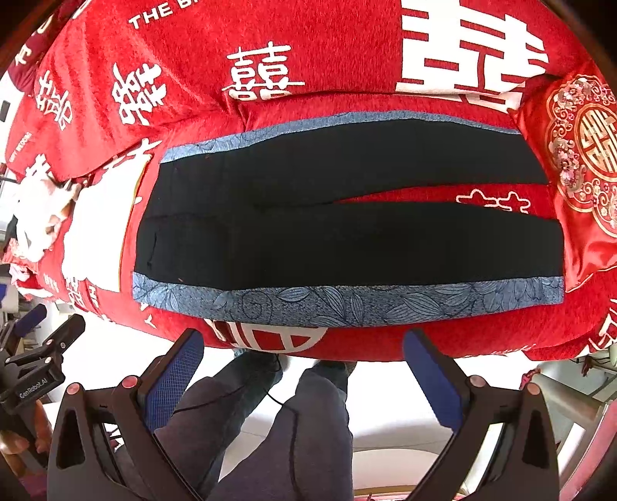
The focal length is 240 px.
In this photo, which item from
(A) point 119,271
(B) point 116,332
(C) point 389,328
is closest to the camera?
(C) point 389,328

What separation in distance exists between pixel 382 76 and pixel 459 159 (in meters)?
0.212

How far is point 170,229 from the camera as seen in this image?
1.230 feet

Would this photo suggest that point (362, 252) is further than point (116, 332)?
No

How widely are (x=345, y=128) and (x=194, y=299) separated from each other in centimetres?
37.3

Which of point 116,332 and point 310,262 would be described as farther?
point 116,332

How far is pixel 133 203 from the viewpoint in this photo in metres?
0.435

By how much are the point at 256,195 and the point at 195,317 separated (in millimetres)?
232

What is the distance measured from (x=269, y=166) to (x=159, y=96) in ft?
1.138

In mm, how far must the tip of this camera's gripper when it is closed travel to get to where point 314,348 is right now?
246

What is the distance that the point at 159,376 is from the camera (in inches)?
2.88

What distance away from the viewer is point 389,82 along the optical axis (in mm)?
331

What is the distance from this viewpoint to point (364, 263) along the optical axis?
1.002 feet

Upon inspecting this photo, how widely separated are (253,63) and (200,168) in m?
0.240

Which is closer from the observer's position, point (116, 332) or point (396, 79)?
point (396, 79)

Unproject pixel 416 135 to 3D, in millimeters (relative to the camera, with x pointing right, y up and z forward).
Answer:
(187, 204, 315)

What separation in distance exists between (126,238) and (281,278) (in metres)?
0.391

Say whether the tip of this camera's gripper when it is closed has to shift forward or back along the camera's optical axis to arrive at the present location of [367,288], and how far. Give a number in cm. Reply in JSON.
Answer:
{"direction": "forward", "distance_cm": 17.3}

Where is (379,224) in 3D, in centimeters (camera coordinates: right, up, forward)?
(10.5, 4.8, 30.8)

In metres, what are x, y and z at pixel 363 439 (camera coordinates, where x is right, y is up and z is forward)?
(0.239, -0.705, 0.705)

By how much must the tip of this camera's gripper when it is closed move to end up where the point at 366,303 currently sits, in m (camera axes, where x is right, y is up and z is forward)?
(0.085, -0.022, 0.174)

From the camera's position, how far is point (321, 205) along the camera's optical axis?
32.6 cm

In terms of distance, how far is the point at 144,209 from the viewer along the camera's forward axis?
42.1 centimetres

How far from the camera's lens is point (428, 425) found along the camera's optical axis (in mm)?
654

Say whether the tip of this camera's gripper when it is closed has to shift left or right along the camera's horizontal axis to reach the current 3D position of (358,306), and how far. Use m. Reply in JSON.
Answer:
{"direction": "right", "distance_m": 0.073}

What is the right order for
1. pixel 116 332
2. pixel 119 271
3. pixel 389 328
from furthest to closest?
pixel 116 332, pixel 119 271, pixel 389 328

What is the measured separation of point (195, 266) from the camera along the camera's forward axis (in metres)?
0.351
